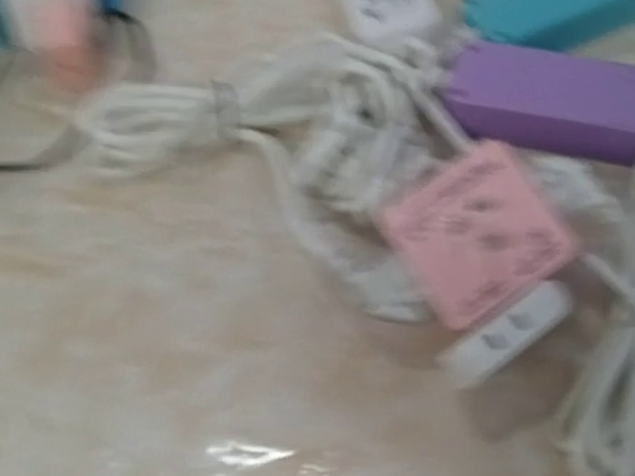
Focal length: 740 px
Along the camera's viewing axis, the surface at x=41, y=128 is 19 in out.
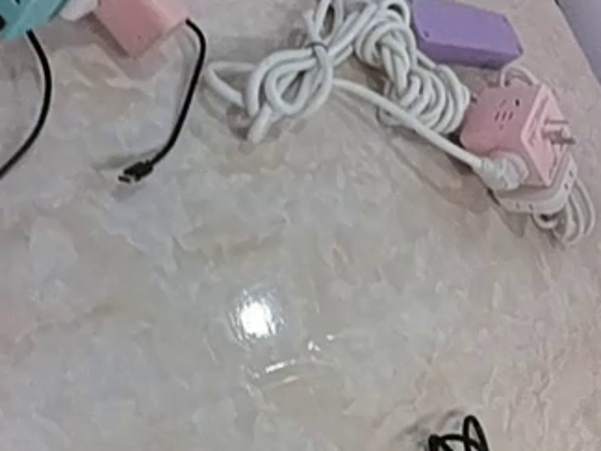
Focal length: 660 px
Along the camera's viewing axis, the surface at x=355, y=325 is 16 in out.
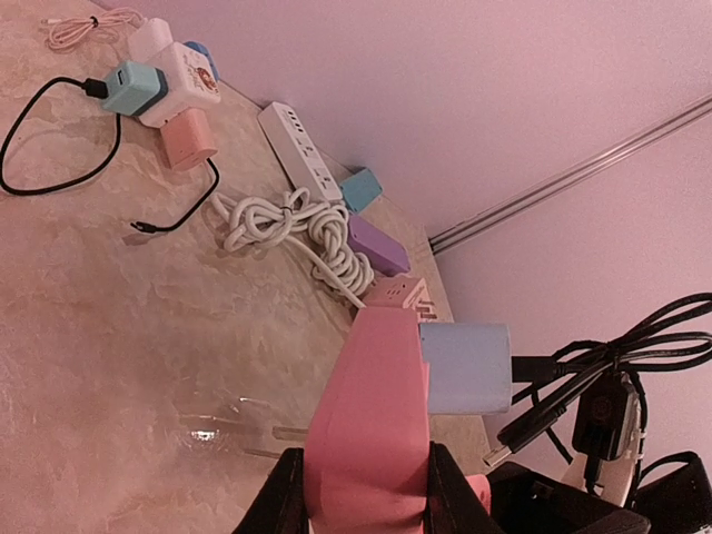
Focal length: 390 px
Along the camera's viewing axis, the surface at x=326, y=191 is 19 in out.
